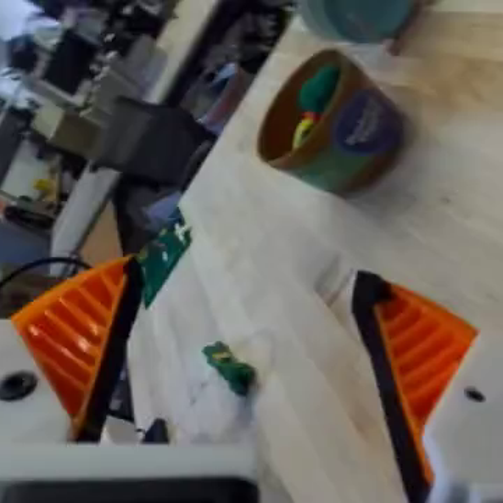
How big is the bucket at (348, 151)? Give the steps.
Actual span ≈ 12.0 cm
Edges: (288, 173), (376, 85)
Apparent span = √((376 − 288)² + (173 − 85)²) = 124 px
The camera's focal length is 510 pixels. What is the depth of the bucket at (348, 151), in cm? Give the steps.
Depth = focal length × actual span / apparent span = 510 × 12.0 / 124 = 49.4 cm
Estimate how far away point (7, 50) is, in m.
6.14
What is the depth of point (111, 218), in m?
1.90
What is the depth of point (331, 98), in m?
0.47
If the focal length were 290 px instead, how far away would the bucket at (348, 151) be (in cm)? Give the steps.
Depth = focal length × actual span / apparent span = 290 × 12.0 / 124 = 28.1 cm
